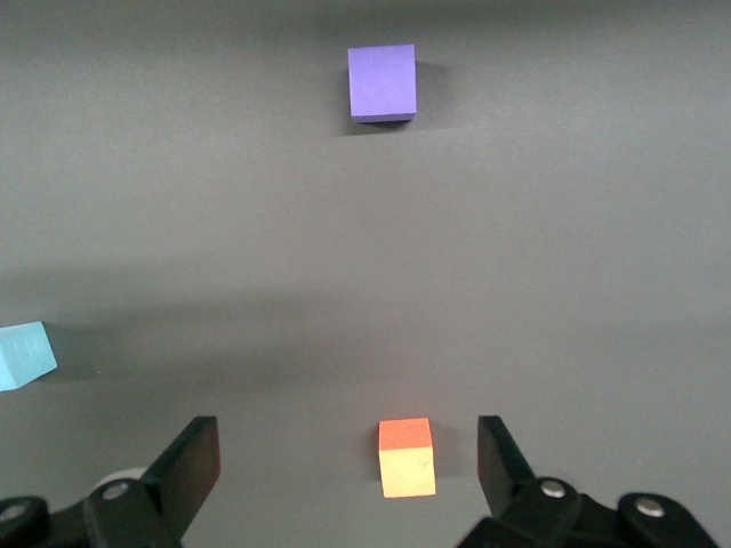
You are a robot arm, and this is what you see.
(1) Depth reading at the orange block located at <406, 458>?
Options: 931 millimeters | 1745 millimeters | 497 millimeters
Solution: 497 millimeters
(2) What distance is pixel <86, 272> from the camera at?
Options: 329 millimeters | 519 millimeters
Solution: 519 millimeters
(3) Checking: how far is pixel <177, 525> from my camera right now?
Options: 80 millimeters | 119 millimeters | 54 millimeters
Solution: 119 millimeters
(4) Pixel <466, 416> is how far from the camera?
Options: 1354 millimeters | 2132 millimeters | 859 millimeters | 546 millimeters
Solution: 546 millimeters
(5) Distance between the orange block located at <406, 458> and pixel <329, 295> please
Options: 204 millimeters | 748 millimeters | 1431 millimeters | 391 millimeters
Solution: 204 millimeters
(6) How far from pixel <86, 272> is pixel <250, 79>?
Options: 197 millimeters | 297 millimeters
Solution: 297 millimeters
